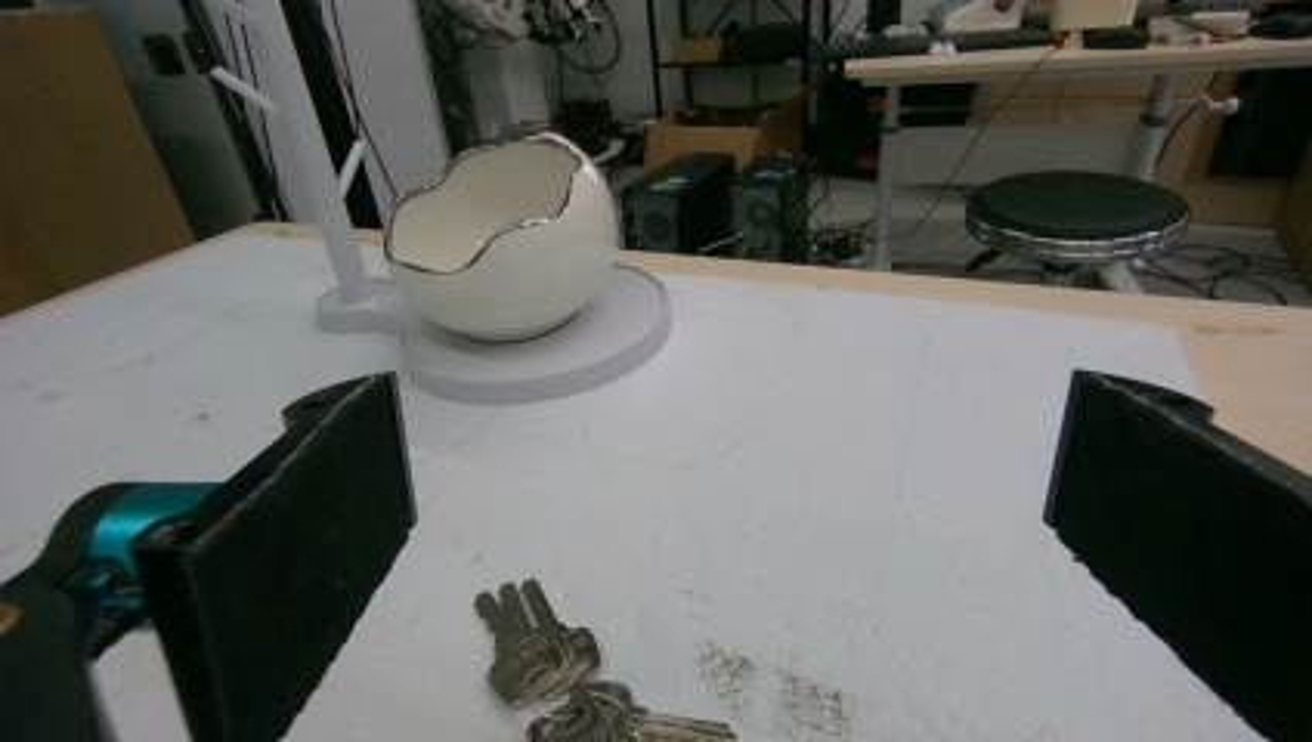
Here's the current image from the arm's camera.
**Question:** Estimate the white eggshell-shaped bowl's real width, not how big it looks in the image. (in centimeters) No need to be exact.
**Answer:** The white eggshell-shaped bowl has a width of 13 cm.

